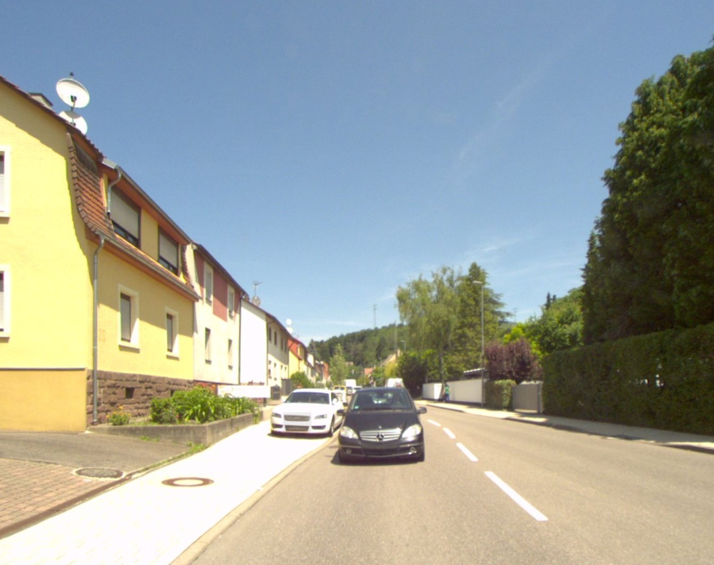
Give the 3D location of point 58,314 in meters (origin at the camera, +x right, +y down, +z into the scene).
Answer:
(-7.06, 0.82, 11.81)

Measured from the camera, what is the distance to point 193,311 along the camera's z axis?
2009 cm

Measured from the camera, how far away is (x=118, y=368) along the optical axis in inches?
519

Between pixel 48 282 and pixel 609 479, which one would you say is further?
pixel 48 282

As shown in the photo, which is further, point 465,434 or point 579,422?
point 579,422

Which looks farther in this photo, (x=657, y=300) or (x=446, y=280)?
(x=446, y=280)

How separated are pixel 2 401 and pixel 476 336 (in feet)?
116

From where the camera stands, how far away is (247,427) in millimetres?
15909

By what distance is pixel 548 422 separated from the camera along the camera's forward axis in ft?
58.0

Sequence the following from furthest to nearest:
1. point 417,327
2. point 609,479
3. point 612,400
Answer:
point 417,327
point 612,400
point 609,479

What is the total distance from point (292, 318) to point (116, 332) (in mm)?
55423

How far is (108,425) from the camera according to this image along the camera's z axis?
1188 centimetres

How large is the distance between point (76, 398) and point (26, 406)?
118 centimetres

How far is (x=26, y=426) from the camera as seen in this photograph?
11104 mm

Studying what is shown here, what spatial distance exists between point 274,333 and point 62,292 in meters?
30.9

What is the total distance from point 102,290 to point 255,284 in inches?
1153

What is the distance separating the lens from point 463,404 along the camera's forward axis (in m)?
34.5

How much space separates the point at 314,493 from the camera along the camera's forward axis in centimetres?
723

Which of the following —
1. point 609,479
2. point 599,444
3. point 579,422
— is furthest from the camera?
point 579,422

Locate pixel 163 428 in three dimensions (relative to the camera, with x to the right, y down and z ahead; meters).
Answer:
(-4.87, 3.68, 11.82)

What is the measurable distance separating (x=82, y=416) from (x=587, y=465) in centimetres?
1132

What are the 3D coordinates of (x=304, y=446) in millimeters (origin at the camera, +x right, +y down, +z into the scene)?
(-1445, 4474, 12638)

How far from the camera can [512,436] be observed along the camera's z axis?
14160mm
